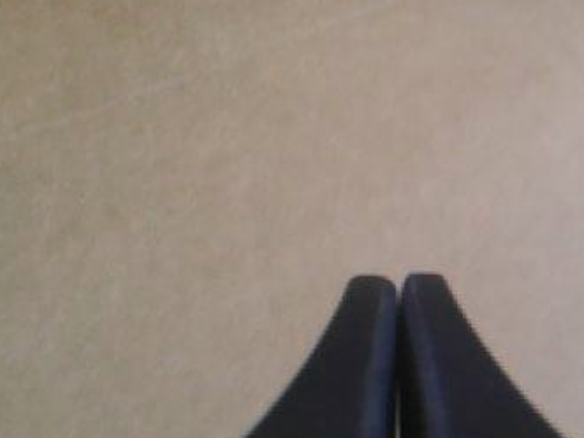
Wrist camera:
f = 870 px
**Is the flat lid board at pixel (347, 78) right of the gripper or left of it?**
left

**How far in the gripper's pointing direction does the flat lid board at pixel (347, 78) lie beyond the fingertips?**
0.222 m

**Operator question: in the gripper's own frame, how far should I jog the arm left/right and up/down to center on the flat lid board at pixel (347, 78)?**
left: 0.015 m and down: 0.037 m

